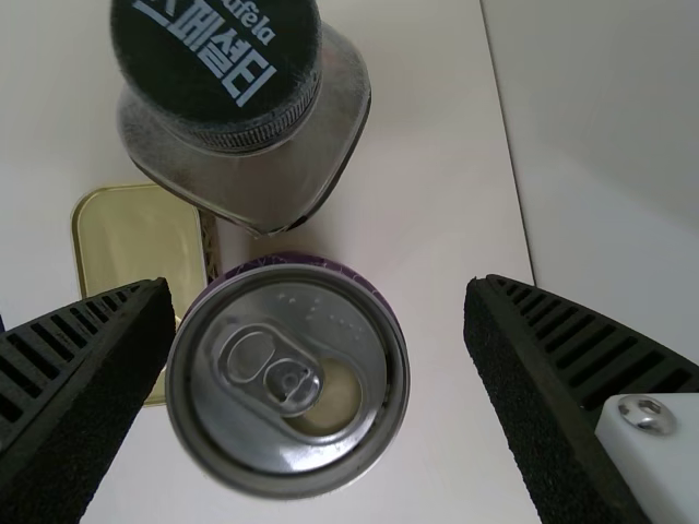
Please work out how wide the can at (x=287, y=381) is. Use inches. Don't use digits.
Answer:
Two inches.
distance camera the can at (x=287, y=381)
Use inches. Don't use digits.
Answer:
Four inches.
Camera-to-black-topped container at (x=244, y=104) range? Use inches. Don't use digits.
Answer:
Three inches.
